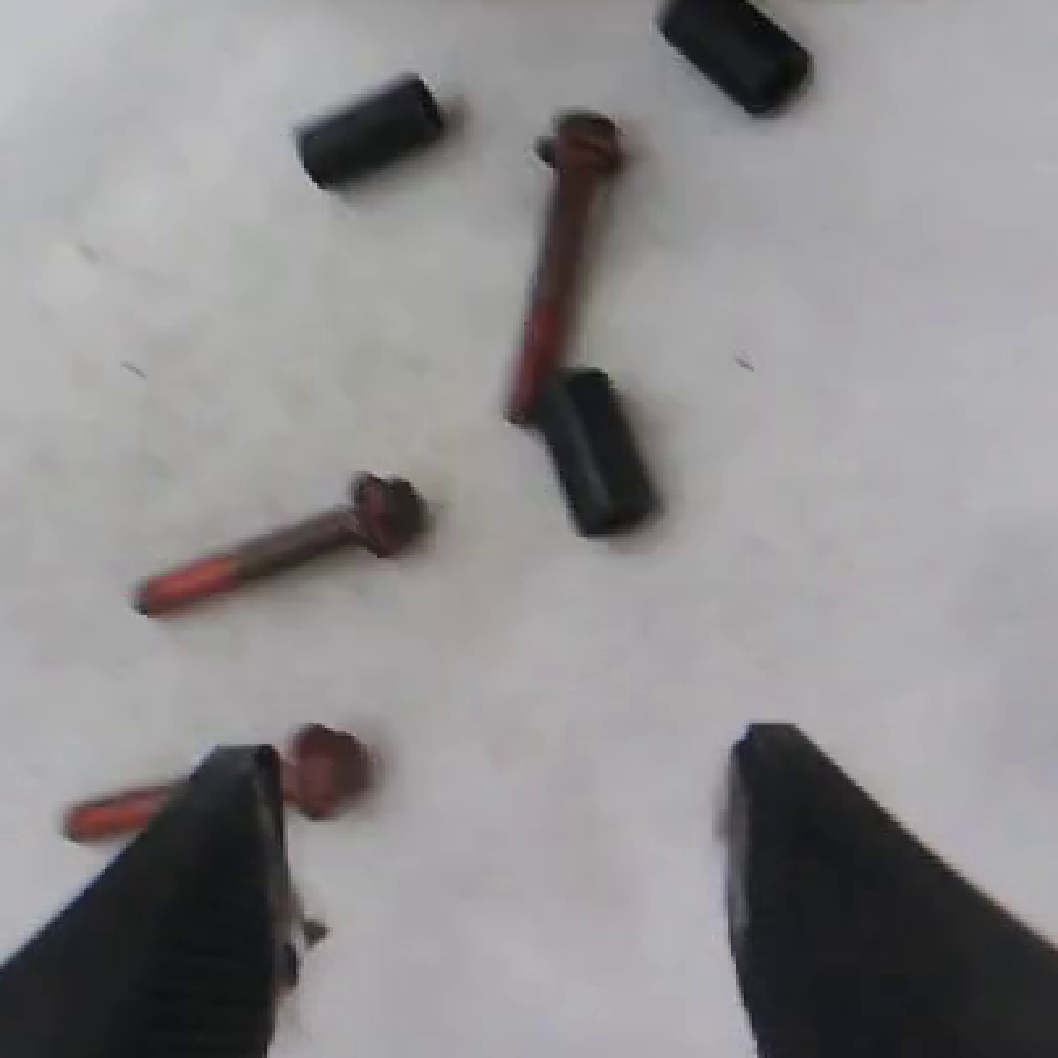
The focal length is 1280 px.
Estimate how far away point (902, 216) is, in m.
0.284
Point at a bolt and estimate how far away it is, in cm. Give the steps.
Position in the image: (582, 147)
Edges: (554, 372), (584, 114)
Size in the image = sqrt((584 - 554)^2 + (372 - 114)^2) = 260 px
True size: about 6.1 cm
Distance from the camera = focal length * true size / size in the image = 1280 * 6.1 / 260 = 30.0 cm
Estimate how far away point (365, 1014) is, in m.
0.258
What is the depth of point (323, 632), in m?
0.293
